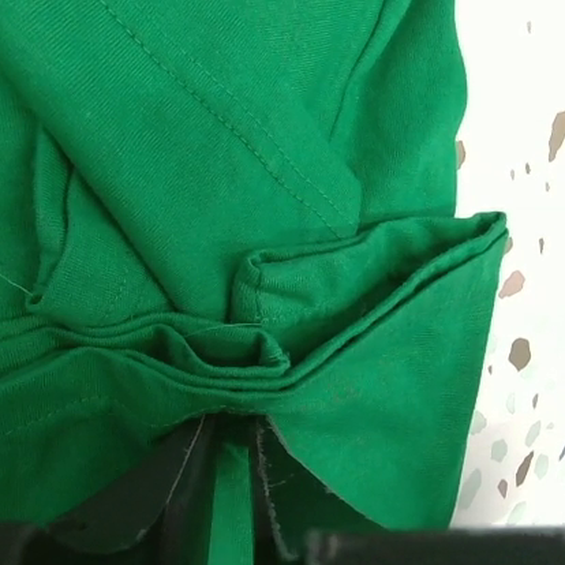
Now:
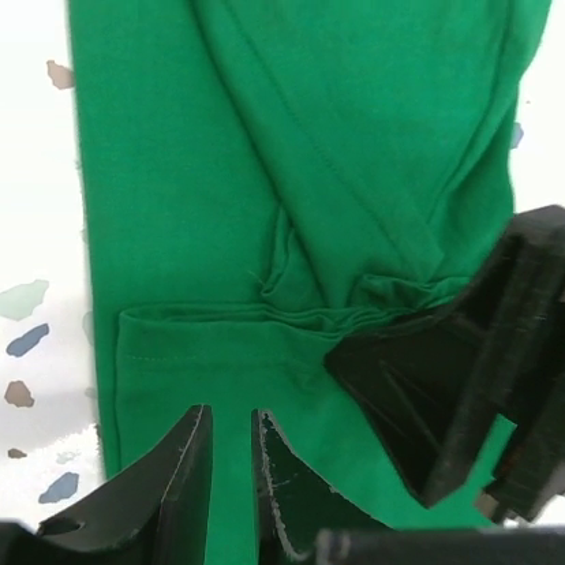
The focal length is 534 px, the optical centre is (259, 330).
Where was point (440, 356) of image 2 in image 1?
moved
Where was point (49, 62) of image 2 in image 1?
out of view
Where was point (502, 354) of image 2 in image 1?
moved
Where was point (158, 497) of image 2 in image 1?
on the gripper
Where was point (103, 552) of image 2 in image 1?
on the gripper
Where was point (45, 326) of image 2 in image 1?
out of view
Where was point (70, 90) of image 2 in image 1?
out of view
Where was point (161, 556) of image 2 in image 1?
on the gripper
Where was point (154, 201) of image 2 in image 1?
out of view
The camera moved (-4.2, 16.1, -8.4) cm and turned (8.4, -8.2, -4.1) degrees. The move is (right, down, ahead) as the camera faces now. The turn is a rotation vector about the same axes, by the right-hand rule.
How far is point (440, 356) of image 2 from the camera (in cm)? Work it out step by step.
In image 1: it moved, so can't triangulate
Estimated depth: about 17.3 cm
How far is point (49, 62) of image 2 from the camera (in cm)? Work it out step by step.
In image 1: out of view, so can't triangulate
Estimated depth: about 18.2 cm
